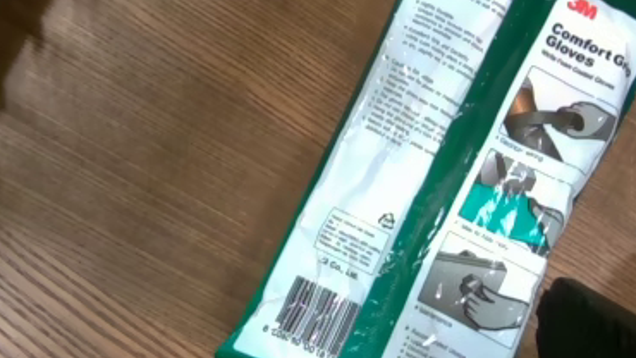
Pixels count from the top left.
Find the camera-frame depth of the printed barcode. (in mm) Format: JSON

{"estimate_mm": 270}

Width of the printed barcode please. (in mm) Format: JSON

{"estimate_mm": 35}

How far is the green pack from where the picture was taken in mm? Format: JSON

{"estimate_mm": 272}

